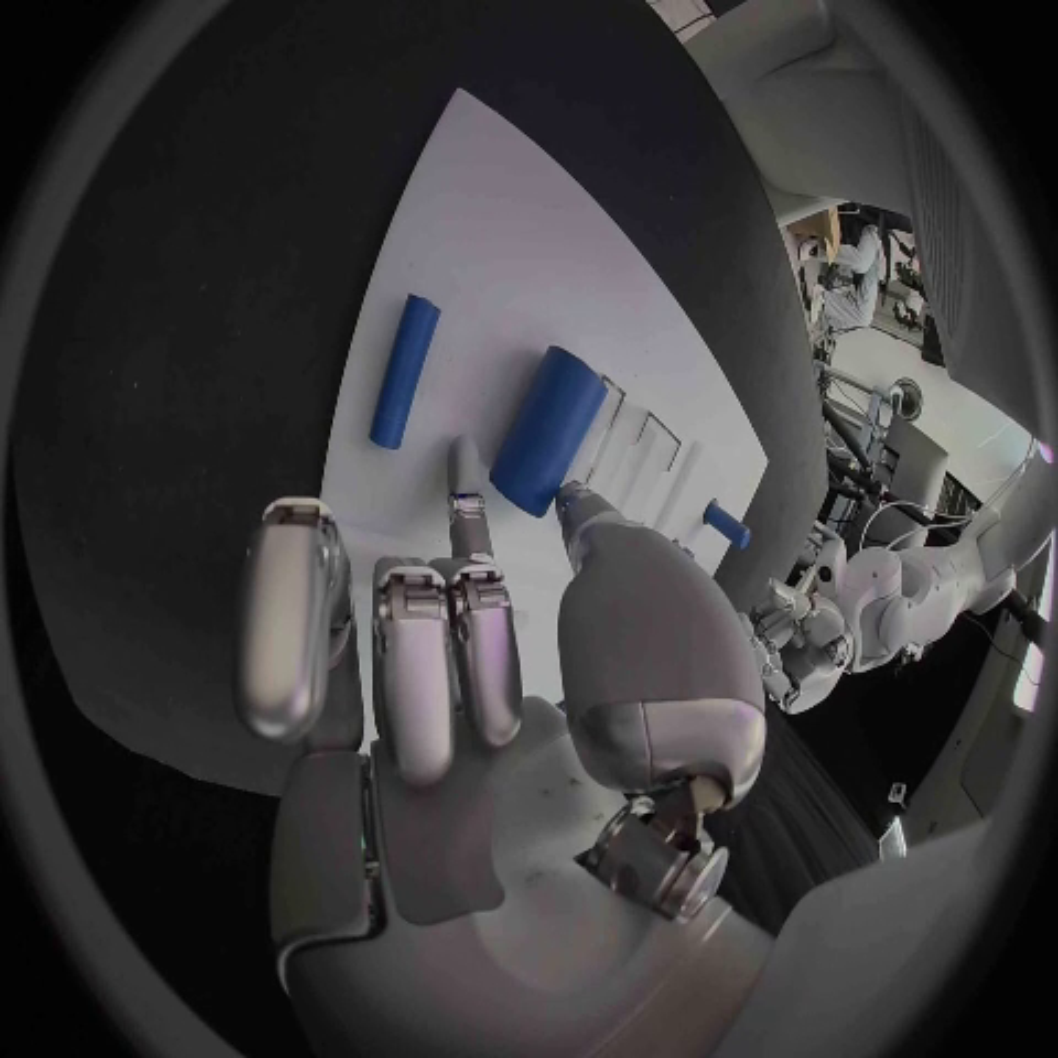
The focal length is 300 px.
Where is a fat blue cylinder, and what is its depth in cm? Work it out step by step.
Location: (545, 430)
Edge pixels: (516, 416), (579, 448)
Apparent size = sqrt((579 - 516)^2 + (448 - 416)^2) = 71 px
True size ≈ 3.1 cm
Distance from the camera = focal length * true size / apparent size = 300 * 3.1 / 71 = 13.1 cm
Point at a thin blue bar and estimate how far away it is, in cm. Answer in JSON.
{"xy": [404, 371], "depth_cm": 10.3}
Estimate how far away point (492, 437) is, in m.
0.144
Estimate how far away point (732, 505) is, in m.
0.266
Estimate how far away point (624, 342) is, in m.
0.150
